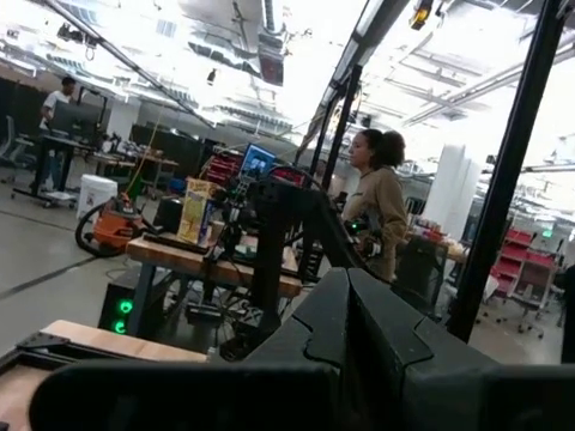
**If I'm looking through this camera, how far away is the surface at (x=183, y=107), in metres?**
5.839 metres.

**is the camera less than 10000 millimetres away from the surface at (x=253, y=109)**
Yep.

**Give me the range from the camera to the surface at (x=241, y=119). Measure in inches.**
228.4 inches.

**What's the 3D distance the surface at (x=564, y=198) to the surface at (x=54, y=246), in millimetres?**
6360 millimetres.

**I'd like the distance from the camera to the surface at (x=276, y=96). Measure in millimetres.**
5709 millimetres.

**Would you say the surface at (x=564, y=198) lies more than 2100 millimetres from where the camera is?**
Yep.

